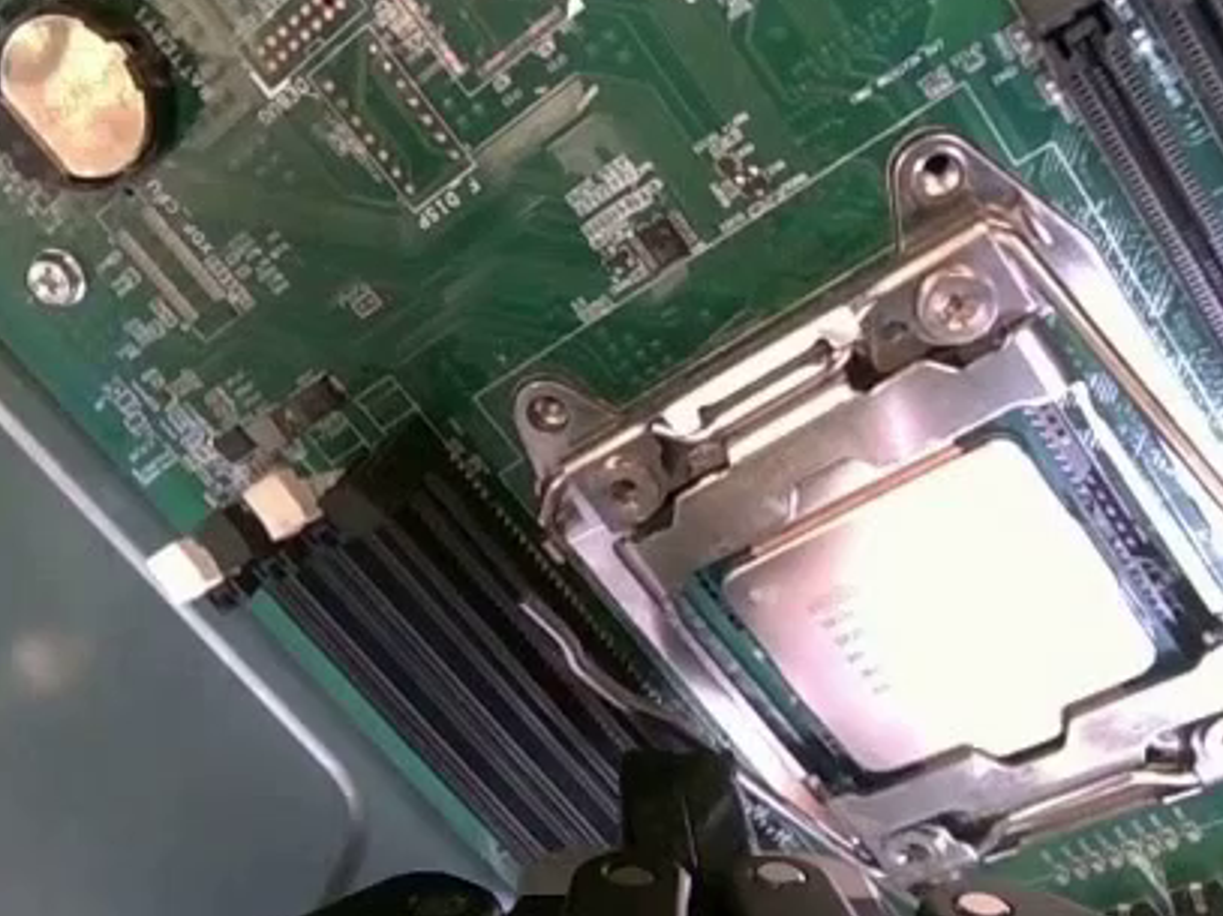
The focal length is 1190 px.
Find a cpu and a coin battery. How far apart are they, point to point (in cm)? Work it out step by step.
Cpu: at (939, 590), depth ≈ 14.7 cm
Coin battery: at (79, 97), depth ≈ 14.4 cm
Gap in the image plane ≈ 12.2 cm
Depth gap = 14.7 - 14.4 = 0.3 cm
Distance = sqrt(gap in the image plane^2 + depth gap^2) = sqrt(12.2^2 + 0.3^2) = 12.2 cm
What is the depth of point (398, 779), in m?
0.193
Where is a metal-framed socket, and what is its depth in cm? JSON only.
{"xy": [951, 307], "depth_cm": 13.3}
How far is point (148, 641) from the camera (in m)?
0.171
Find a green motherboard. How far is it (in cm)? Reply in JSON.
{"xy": [527, 22], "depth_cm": 13.4}
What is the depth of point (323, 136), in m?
0.145
